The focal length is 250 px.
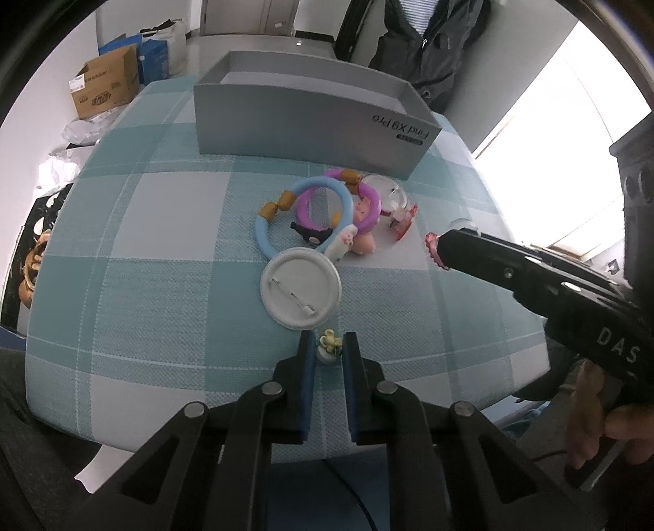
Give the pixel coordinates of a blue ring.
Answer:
[262, 233]

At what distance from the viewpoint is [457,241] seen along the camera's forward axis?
108mm

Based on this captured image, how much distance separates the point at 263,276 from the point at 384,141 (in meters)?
0.135

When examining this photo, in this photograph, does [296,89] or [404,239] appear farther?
[404,239]

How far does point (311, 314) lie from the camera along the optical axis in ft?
0.408

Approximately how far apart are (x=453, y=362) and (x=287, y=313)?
0.113m

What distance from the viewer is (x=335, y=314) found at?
0.141 meters

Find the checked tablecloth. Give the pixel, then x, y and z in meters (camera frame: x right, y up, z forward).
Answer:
[164, 286], at (-0.091, -0.004, 0.121)

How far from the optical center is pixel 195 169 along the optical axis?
15.8cm

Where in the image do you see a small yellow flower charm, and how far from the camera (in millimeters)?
[328, 346], 124 millimeters

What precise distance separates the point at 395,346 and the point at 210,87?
20.2 cm

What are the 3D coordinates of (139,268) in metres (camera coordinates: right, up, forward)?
(-0.111, 0.006, 0.120)

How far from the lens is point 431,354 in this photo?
0.474ft

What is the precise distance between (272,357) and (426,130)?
0.616 feet

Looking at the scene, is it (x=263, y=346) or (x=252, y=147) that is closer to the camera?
(x=263, y=346)

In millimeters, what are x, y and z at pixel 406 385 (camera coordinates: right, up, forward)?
(47, -62, 133)

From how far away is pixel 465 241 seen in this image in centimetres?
10.4

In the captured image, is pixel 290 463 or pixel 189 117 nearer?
pixel 290 463

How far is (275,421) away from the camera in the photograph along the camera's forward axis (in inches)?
2.66

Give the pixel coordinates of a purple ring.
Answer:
(375, 204)

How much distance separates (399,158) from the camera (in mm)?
184
